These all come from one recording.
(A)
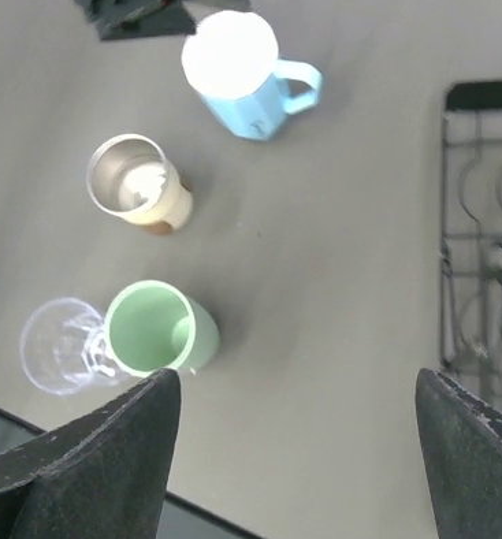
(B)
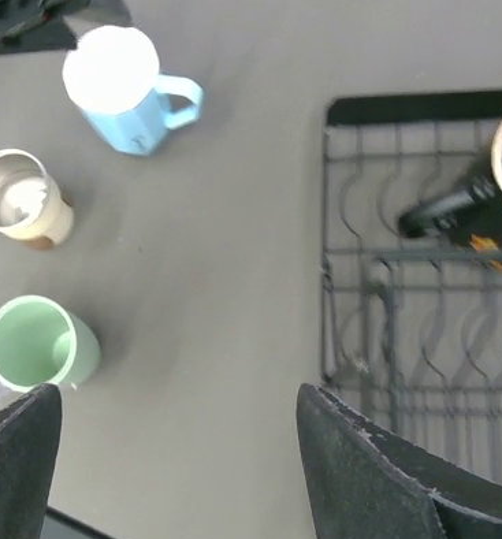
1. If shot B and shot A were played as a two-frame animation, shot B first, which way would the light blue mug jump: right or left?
right
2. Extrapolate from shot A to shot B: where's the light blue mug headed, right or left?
left
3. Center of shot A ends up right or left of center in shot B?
left
